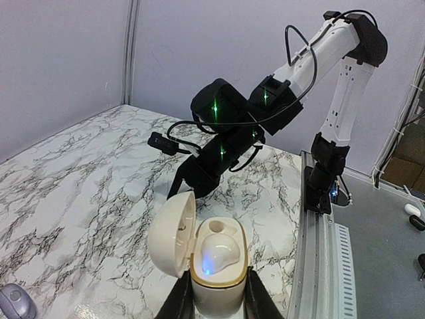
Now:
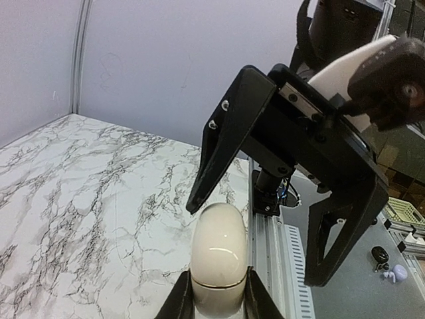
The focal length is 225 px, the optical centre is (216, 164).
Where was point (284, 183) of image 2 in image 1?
[336, 181]
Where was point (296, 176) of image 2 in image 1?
[347, 175]
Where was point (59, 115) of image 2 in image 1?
[111, 105]
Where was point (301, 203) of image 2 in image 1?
[352, 203]
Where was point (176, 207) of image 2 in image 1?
[228, 199]
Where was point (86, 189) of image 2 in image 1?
[138, 176]
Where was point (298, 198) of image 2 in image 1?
[349, 197]
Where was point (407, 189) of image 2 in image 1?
out of view
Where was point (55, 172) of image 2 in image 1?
[107, 159]
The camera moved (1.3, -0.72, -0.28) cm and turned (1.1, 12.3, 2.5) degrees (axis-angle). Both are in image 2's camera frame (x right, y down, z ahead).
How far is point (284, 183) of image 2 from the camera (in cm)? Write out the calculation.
Match in image 1: (336, 181)
Lens distortion: too large to triangulate
Depth by eye ≈ 64.4 cm
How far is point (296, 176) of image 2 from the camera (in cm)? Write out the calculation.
Match in image 1: (347, 175)
Lens distortion: too large to triangulate
Depth by eye ≈ 73.5 cm
